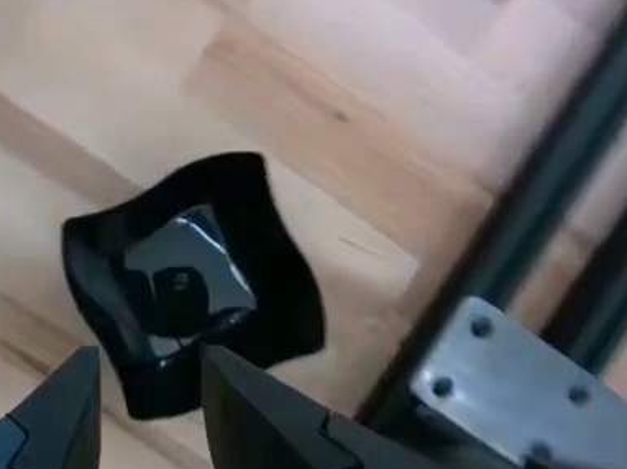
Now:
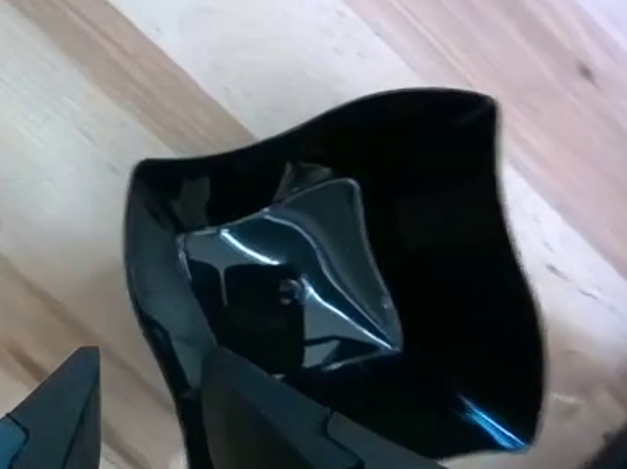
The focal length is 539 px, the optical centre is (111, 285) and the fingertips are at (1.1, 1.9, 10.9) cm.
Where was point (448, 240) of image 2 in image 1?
[265, 234]
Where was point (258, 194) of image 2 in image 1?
[147, 223]
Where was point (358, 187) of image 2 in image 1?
[211, 209]
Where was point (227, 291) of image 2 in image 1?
[154, 287]
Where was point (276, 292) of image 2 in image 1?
[173, 283]
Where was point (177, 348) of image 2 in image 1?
[122, 332]
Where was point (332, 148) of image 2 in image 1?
[189, 187]
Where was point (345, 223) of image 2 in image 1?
[210, 232]
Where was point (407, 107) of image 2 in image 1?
[217, 164]
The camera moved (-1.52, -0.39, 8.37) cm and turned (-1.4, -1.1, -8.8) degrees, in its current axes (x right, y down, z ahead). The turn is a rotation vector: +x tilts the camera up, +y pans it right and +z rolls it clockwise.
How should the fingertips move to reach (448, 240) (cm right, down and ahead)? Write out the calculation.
Same point in image 1: (265, 234)
Lens distortion: small
Without the rotation = (265, 234) rotated by (1.4, 1.1, 8.8) degrees = (284, 246)
Parallax in x = 284 − 448 = -164 px
Pixels from centre = 284 − 111 = 173 px
Depth = (focal length × move right − pixels from centre × move ahead) / parallax = (539 × (-1.52) − 173 × 8.37) / (-164) = (-819.28 − 1448.01) / (-164) = -2267.29 / (-164) = 13.8 cm
Right of the camera ≈ 8.8 cm
Down from the camera ≈ -1.2 cm
Offset = (right, down, depth) − fingertips = (8.8, -1.2, 13.8) − (1.1, 1.9, 10.9) = (7.7, -3.1, 2.9) cm
Is that point where the fingertips would close? no
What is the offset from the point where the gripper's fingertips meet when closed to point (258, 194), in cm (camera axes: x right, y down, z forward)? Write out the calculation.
Same point in image 1: (147, 223)
Lens distortion: small
Without the rotation = (147, 223) rotated by (1.4, 1.1, 8.8) degrees = (168, 217)
Parallax in x = 168 − 258 = -90 px
Pixels from centre = 168 − 111 = 57 px
Depth = (focal length × move right − pixels from centre × move ahead) / parallax = (539 × (-1.52) − 57 × 8.37) / (-90) = (-819.28 − 477.09) / (-90) = -1296.37 / (-90) = 14.4 cm
Right of the camera = (x − centre x) × depth / focal length = (258 − 111) × 14.4 / 539 = 3.9 cm
Down from the camera = (y − centre y) × depth / focal length = (194 − 285) × 14.4 / 539 = -2.4 cm
Offset = (right, down, depth) − fingertips = (3.9, -2.4, 14.4) − (1.1, 1.9, 10.9) = (2.8, -4.3, 3.5) cm
Is that point where the fingertips would close? no
